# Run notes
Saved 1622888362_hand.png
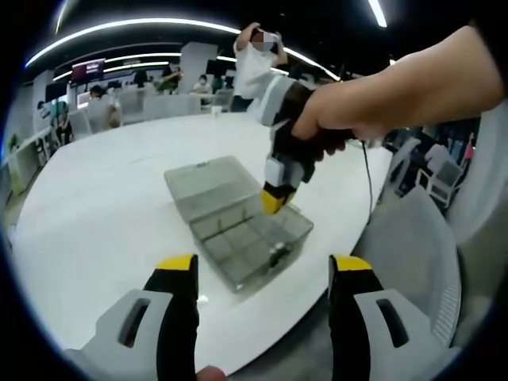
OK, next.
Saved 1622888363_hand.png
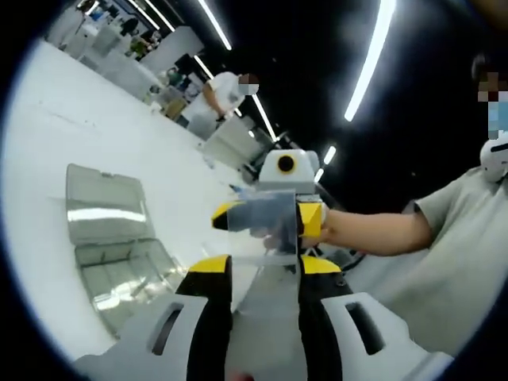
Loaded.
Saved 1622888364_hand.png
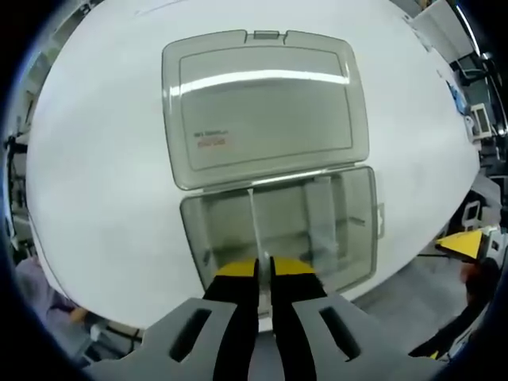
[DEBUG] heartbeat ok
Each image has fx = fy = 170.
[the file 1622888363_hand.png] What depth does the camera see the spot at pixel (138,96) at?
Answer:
78.2 centimetres.
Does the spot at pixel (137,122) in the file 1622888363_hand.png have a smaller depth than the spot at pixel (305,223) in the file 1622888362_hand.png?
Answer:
No.
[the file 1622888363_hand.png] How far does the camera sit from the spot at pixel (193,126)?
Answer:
140.1 centimetres.
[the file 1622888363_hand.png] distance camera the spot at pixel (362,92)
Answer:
159.0 centimetres.
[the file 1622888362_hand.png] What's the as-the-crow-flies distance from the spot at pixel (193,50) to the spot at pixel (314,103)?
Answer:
515.0 centimetres.
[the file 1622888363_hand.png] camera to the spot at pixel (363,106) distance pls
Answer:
226.5 centimetres.
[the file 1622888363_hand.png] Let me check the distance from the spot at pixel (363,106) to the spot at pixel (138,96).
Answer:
306.5 centimetres.
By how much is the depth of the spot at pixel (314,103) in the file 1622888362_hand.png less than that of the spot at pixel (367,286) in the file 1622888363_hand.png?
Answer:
146.6 centimetres.
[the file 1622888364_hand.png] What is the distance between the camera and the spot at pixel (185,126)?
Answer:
11.0 centimetres.
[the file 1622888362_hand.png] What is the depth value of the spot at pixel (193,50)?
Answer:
329.4 centimetres.
